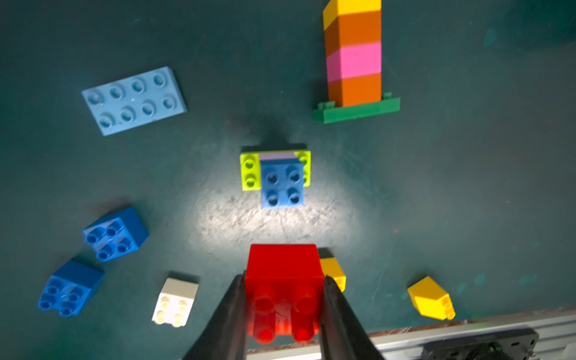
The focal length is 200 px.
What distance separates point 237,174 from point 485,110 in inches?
9.87

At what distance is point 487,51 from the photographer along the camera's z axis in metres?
0.185

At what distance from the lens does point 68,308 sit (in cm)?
17.5

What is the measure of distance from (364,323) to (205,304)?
196mm

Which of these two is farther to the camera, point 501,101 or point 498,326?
point 498,326

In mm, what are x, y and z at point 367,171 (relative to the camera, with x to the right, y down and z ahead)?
(82, -3, 200)

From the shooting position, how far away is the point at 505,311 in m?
0.288

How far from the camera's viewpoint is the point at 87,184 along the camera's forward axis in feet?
0.557

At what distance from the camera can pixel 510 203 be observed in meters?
0.236

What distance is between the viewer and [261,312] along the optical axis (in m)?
0.074

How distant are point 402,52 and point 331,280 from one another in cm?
18.8

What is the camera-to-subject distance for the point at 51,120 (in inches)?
6.06

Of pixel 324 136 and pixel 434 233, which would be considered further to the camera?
pixel 434 233

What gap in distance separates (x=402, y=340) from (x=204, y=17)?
409mm

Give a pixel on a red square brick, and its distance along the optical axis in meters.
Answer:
(282,265), 0.079 meters

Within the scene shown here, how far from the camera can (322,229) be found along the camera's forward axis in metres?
0.211

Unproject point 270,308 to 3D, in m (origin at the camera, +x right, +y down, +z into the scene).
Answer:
(-0.005, 0.045, 0.072)

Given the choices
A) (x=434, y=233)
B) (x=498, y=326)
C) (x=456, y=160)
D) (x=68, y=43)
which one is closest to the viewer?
(x=68, y=43)
